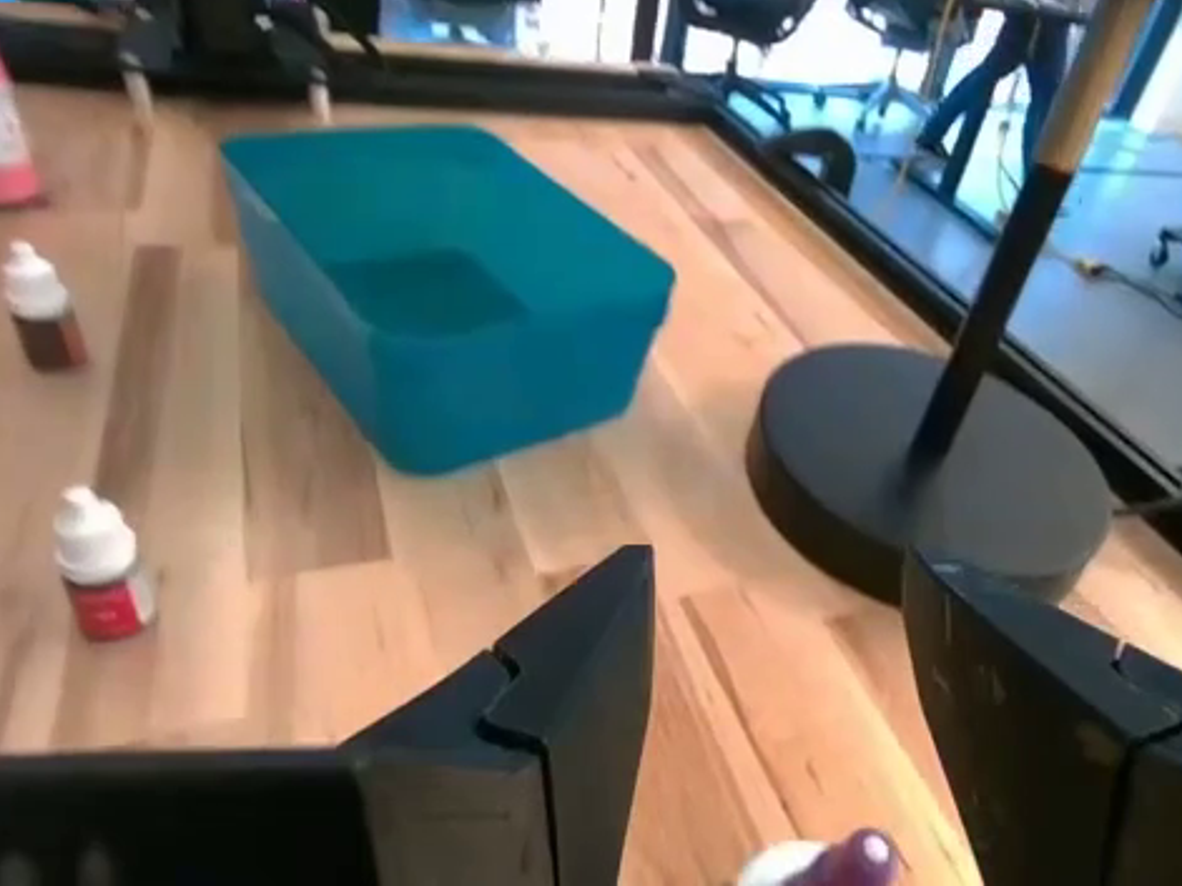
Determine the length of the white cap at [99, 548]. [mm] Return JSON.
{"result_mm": 23}

